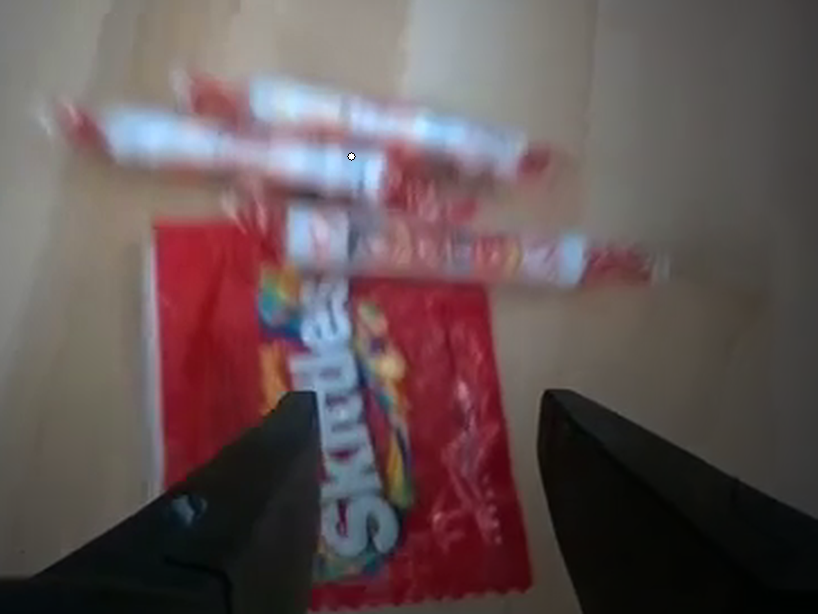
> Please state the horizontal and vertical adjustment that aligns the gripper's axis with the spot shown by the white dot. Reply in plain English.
The horizontal and vertical correction to target the spot shown by the white dot is 1.7 cm to the left and 3.0 cm up.
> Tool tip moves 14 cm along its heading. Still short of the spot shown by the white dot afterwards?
No.
